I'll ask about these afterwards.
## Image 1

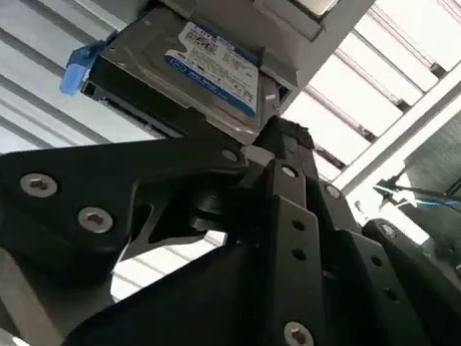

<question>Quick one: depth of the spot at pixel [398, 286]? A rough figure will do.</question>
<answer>Roughly 87 mm.</answer>
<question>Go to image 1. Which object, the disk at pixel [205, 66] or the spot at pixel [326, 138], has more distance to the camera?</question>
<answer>The spot at pixel [326, 138] is more distant.</answer>
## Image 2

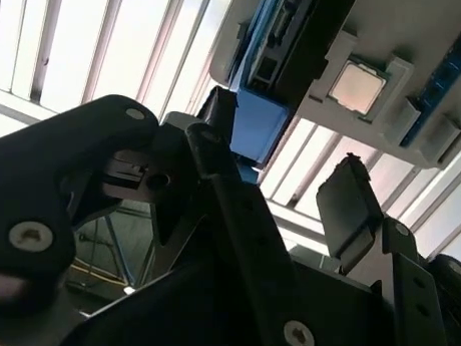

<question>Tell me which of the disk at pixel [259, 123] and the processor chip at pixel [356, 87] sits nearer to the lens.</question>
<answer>Looks like the disk.</answer>
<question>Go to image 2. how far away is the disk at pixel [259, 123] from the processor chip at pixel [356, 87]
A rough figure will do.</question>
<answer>The distance is about 163 mm.</answer>
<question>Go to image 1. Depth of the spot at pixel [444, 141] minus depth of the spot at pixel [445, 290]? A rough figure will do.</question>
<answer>by 1148 mm</answer>
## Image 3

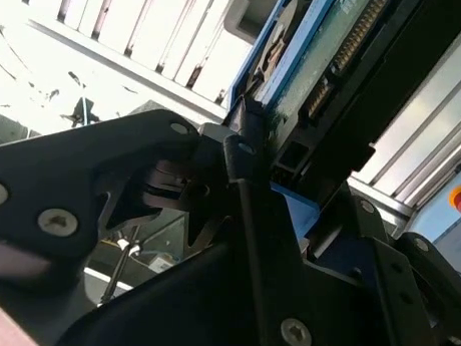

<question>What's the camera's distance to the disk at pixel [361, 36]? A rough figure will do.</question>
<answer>It's roughly 100 mm from the lens.</answer>
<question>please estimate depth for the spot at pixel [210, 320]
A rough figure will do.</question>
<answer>Maybe 70 mm.</answer>
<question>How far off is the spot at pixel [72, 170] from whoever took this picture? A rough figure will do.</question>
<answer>Looks like 82 mm.</answer>
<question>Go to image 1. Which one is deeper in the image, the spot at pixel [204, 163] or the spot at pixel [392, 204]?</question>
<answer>The spot at pixel [392, 204], I'd say.</answer>
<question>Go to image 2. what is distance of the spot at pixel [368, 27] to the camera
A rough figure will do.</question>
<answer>Estimated at 272 mm.</answer>
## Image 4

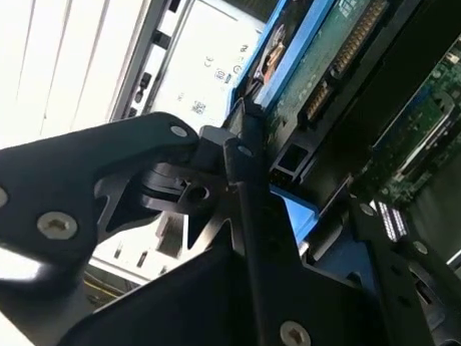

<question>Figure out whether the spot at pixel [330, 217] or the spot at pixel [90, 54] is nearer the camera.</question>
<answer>Pretty sure it's the spot at pixel [330, 217].</answer>
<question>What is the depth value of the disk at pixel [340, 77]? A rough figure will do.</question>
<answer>The disk at pixel [340, 77] sits about 108 mm away.</answer>
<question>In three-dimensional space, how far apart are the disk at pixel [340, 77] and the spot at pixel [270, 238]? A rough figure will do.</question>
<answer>Looks like 52 mm.</answer>
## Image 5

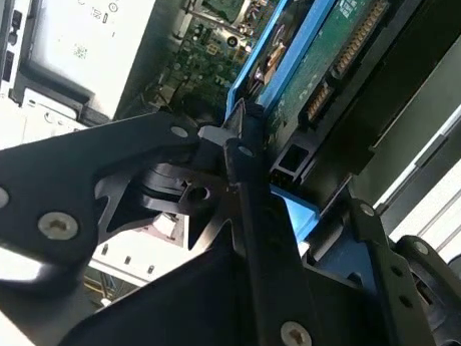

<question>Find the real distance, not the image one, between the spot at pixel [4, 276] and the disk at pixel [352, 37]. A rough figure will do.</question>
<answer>About 94 mm.</answer>
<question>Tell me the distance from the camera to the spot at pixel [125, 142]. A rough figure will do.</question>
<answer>96 mm, roughly.</answer>
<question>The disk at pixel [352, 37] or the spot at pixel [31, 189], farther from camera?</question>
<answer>The disk at pixel [352, 37] sits farther back.</answer>
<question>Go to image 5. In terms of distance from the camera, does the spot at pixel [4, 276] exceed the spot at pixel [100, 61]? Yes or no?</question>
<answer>No</answer>
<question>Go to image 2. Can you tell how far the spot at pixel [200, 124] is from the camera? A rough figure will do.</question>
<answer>I'd estimate 115 mm.</answer>
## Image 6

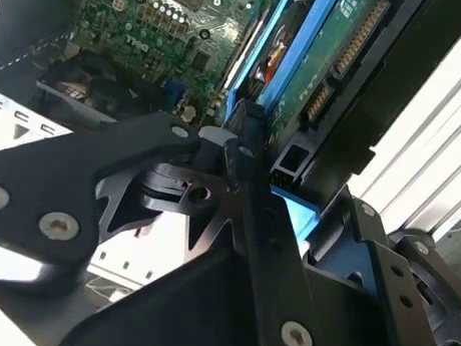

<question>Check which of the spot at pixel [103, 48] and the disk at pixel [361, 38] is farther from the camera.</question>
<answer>My answer is the spot at pixel [103, 48].</answer>
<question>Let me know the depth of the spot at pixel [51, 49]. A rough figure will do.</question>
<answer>Depth: 407 mm.</answer>
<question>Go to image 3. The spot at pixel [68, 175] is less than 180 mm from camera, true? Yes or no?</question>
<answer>Yes</answer>
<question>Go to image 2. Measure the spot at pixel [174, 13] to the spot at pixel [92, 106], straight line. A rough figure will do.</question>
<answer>It comes to 217 mm.</answer>
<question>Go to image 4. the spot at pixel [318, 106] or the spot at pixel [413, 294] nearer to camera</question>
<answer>The nearer one is the spot at pixel [413, 294].</answer>
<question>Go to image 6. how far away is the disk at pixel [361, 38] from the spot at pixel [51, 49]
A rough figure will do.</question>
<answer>That's roughly 382 mm.</answer>
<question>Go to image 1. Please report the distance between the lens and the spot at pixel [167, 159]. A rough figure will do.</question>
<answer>The spot at pixel [167, 159] sits about 99 mm away.</answer>
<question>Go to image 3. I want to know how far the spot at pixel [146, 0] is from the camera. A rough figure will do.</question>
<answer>Somewhere near 440 mm.</answer>
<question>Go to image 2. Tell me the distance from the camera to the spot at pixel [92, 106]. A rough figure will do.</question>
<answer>I'd estimate 99 mm.</answer>
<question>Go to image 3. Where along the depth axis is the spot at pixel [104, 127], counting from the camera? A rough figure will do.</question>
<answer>Somewhere near 98 mm.</answer>
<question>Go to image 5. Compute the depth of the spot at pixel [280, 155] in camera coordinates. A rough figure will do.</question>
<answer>It's 118 mm away.</answer>
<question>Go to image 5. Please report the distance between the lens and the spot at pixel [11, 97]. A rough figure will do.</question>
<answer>That's 336 mm.</answer>
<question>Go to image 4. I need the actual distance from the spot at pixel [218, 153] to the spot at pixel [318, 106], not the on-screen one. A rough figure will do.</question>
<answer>Around 32 mm, point to point.</answer>
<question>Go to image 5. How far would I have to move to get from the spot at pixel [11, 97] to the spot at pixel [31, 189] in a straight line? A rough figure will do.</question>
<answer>approx 306 mm</answer>
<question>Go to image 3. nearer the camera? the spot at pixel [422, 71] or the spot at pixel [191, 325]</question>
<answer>The spot at pixel [191, 325], it seems.</answer>
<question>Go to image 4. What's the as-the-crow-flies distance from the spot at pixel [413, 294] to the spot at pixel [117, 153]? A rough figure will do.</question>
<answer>approx 74 mm</answer>
